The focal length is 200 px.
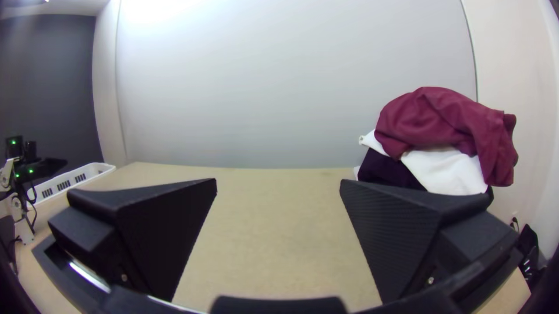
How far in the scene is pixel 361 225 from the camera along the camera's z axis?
0.081 meters

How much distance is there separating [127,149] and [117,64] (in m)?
0.576

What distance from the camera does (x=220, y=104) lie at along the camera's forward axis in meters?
0.754

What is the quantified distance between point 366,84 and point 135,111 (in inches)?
45.94

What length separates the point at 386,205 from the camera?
0.064m

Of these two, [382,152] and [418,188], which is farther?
[382,152]

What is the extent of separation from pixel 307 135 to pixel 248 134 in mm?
221

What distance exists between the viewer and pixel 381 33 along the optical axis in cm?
53.7

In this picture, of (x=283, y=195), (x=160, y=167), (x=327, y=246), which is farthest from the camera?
(x=160, y=167)

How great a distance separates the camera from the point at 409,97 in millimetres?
319

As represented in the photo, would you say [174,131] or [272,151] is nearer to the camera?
[272,151]

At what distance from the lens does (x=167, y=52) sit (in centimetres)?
78.5

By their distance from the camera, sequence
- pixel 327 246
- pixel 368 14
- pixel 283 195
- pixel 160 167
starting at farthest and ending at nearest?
1. pixel 160 167
2. pixel 368 14
3. pixel 283 195
4. pixel 327 246

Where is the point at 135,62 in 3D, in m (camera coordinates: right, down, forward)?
(-0.822, -0.404, 0.870)

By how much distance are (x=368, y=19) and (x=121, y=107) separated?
55.84 inches

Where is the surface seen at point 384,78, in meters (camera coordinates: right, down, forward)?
(0.337, -0.177, 0.569)

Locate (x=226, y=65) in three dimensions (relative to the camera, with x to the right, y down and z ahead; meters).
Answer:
(-0.202, -0.258, 0.712)

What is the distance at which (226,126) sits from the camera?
2.512 ft

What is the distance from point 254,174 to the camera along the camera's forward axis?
1.873 feet

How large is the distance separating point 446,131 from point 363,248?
0.264 m

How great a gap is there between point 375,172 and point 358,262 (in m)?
0.184

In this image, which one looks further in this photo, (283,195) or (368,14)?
(368,14)

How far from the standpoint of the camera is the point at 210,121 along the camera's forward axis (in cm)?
78.5
